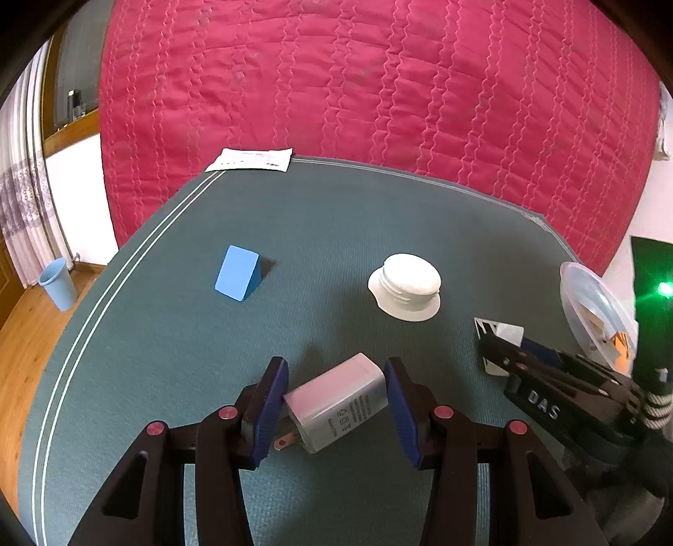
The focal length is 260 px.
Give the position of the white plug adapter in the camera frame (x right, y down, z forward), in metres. [0.000, 0.046, 0.097]
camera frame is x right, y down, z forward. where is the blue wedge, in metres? [-0.075, -0.016, 0.186]
